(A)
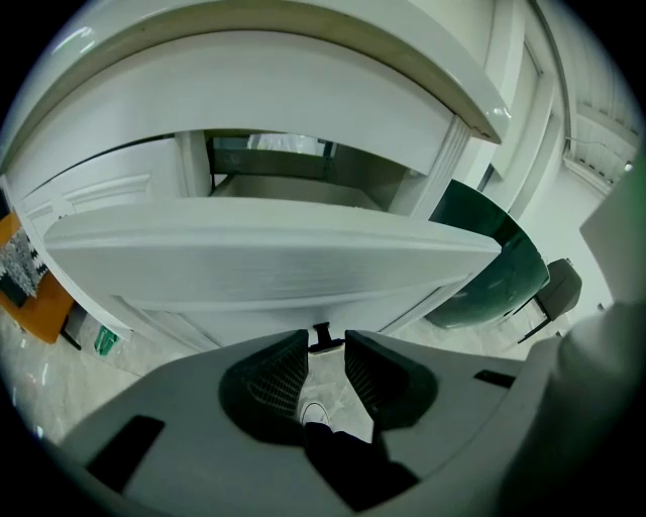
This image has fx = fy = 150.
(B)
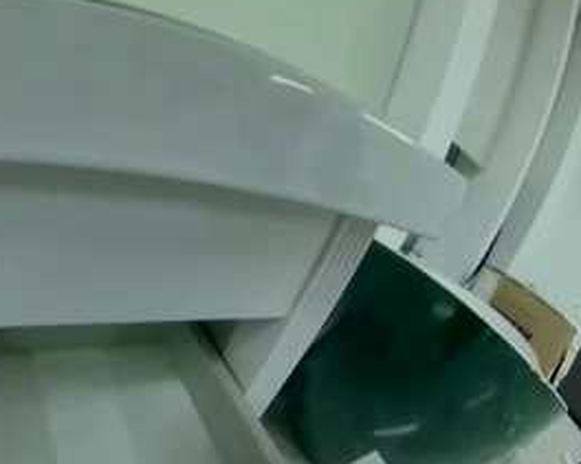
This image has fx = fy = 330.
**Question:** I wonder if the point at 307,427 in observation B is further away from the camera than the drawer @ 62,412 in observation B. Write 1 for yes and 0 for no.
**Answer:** 1

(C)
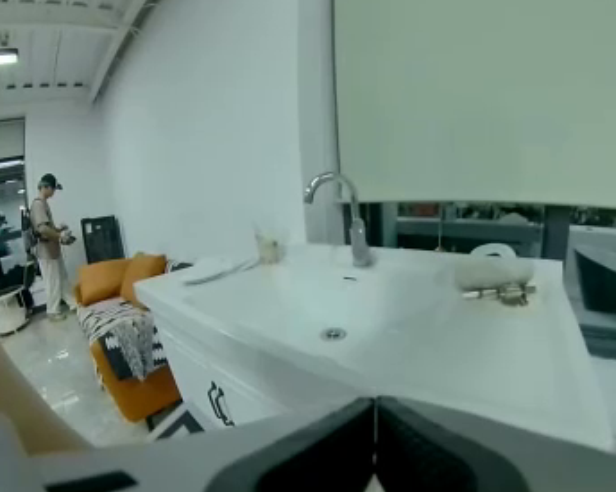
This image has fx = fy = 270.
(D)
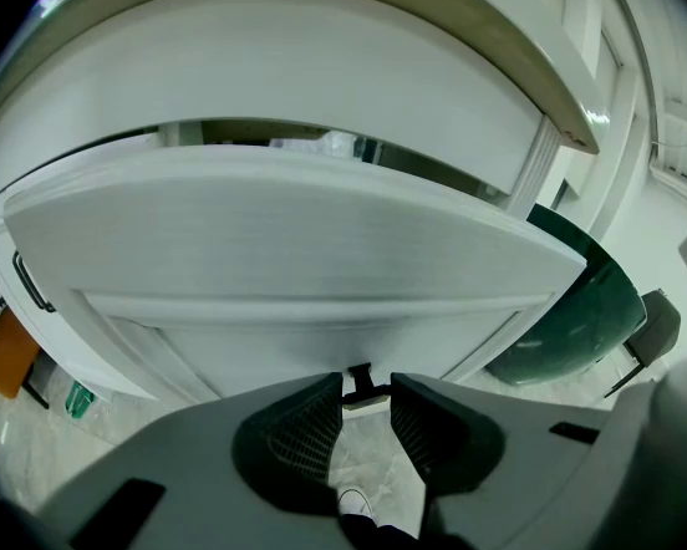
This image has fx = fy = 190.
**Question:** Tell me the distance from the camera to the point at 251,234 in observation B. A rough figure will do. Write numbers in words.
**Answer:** twenty centimetres

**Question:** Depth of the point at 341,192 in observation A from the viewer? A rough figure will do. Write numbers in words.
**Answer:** twenty-nine centimetres

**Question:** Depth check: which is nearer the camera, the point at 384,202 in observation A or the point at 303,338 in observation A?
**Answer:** the point at 303,338 in observation A

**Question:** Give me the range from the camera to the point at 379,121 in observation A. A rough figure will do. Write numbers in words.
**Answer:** twelve centimetres

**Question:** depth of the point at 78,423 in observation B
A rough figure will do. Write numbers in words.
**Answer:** twenty-two centimetres

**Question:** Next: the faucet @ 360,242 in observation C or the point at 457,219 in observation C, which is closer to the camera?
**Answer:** the faucet @ 360,242 in observation C

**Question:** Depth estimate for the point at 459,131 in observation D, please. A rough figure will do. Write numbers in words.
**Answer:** ten centimetres

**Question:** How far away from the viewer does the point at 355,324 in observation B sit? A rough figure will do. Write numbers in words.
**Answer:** sixty-nine centimetres

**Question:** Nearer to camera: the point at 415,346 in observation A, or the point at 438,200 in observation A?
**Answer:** the point at 415,346 in observation A

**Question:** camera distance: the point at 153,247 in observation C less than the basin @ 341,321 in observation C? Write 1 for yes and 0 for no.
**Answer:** 0

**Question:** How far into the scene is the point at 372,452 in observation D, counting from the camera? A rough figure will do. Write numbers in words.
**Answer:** forty-one centimetres

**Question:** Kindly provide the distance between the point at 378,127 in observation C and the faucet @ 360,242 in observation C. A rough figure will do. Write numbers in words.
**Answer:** forty-seven centimetres

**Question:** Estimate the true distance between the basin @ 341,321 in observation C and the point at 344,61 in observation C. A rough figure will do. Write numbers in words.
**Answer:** ninety-three centimetres

